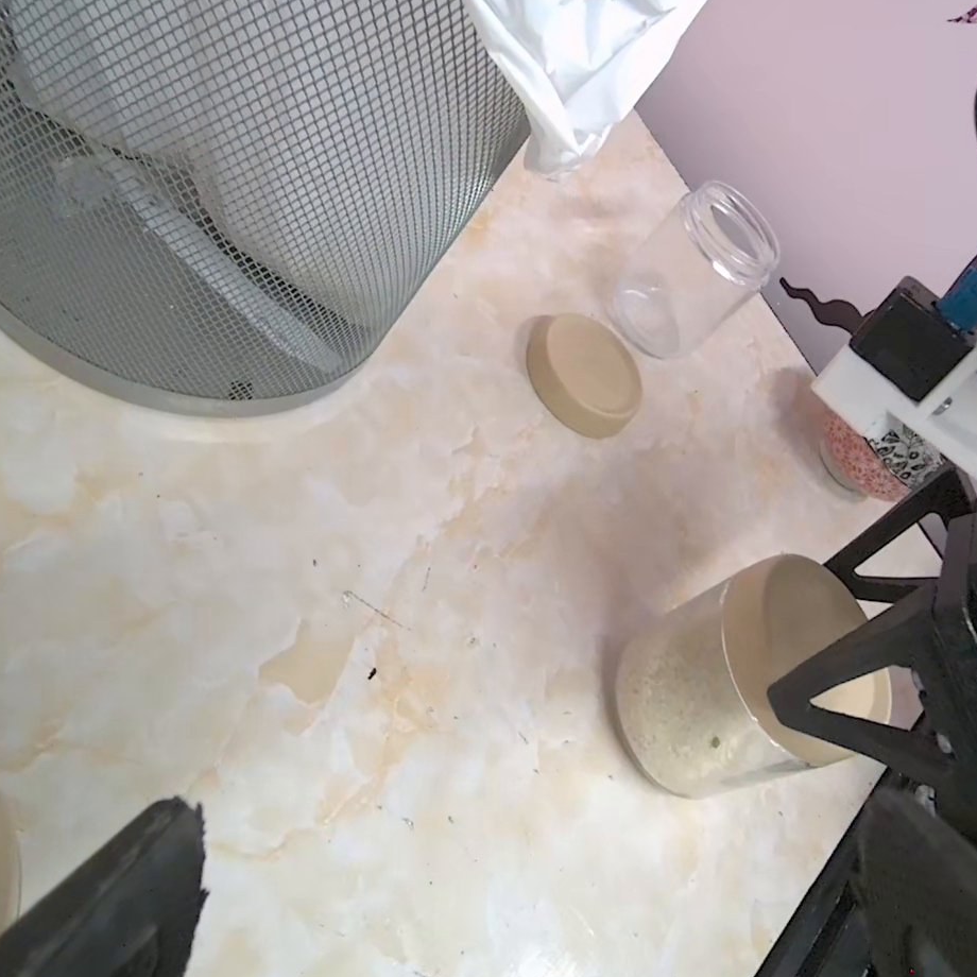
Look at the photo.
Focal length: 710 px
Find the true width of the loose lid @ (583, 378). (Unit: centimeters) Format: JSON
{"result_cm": 9.0}

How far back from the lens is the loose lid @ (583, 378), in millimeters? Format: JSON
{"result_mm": 466}

